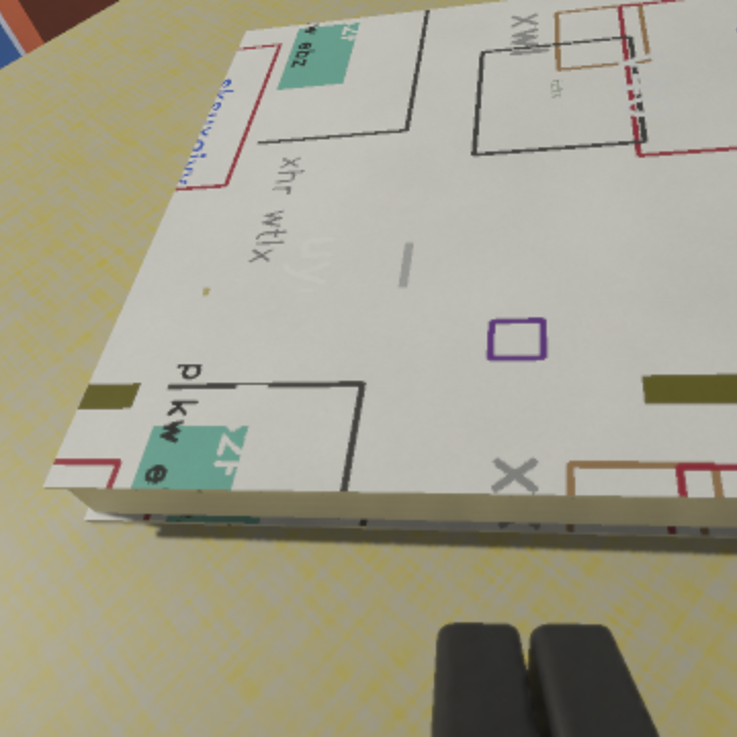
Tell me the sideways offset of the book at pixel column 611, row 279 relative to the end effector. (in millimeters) 25 millimeters right, more or less.
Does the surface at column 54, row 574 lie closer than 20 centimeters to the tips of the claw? Yes
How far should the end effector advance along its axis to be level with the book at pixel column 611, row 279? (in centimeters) About 7.0 centimeters.
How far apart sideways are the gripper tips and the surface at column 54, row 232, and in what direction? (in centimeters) Maybe 11.6 centimeters left.
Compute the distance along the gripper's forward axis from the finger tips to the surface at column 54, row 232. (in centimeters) Roughly 13.9 centimeters.
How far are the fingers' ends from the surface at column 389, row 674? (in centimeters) approx 3.9 centimeters
